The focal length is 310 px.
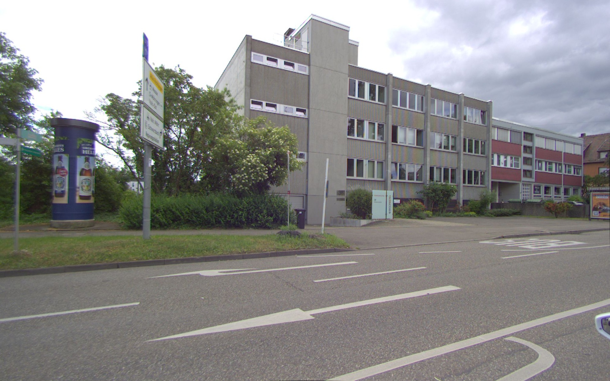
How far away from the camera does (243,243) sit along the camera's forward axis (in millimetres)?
9077

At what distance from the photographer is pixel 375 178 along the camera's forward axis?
27.4 meters

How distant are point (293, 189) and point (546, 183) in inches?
1553

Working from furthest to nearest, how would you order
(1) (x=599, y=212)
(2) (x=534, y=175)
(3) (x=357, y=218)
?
(2) (x=534, y=175)
(1) (x=599, y=212)
(3) (x=357, y=218)

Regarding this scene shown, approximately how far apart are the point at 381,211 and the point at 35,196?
729 inches

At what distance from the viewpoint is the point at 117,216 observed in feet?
46.9

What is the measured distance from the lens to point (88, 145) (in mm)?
12836

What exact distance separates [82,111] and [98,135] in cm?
128

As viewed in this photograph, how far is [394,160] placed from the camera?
32.4 m

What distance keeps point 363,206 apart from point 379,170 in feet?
26.6

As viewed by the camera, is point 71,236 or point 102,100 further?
point 102,100

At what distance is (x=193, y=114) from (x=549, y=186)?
160 feet

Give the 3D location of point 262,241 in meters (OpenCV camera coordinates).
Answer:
(-1.38, 1.43, 9.59)

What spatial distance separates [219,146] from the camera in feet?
53.6

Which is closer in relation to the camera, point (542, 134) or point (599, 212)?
point (599, 212)

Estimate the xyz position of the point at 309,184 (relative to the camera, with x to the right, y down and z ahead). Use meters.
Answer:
(0.15, -0.62, 24.03)

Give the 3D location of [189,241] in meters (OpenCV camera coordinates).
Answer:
(-3.29, 1.31, 8.74)

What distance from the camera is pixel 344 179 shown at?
84.6 ft

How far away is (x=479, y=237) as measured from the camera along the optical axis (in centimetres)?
1332

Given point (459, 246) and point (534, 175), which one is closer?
point (459, 246)

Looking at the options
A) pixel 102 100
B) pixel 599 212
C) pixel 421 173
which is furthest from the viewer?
pixel 421 173

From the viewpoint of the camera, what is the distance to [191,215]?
43.8 feet

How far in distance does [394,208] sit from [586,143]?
58.4 meters
